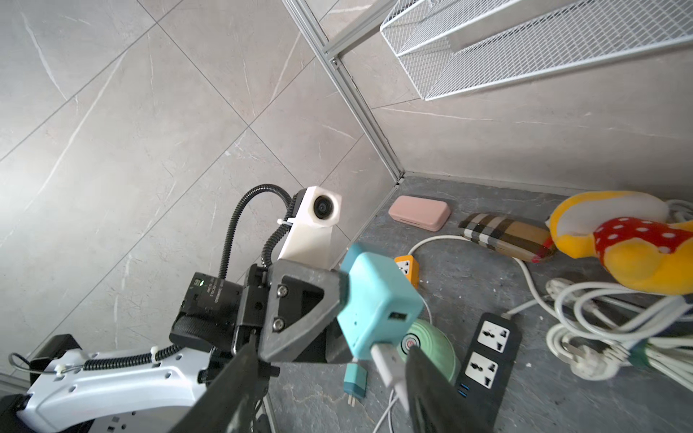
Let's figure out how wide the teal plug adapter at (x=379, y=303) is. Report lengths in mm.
42 millimetres
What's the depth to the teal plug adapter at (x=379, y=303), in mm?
111 millimetres
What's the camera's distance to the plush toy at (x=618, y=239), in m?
0.278 metres
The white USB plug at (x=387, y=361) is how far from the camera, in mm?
110 millimetres
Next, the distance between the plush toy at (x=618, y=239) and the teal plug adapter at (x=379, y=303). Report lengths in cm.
34.9 centimetres
